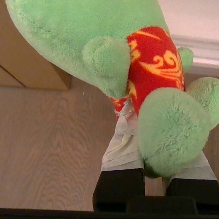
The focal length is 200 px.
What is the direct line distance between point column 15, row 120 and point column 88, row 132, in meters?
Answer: 0.250 m.
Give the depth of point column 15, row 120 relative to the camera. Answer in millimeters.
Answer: 711 mm.
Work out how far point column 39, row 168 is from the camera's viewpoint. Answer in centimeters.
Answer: 66.6 cm.
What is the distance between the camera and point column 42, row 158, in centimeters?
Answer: 67.5 cm.
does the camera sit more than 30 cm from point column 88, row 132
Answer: Yes.
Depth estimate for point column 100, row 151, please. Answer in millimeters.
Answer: 668 mm.
